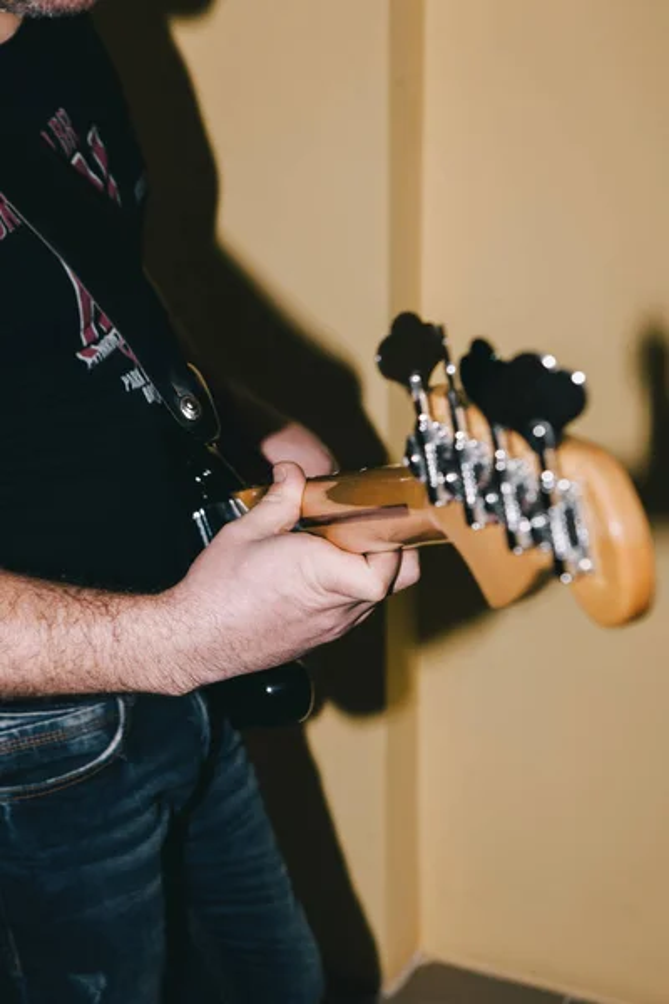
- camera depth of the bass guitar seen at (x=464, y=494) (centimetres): 125.0
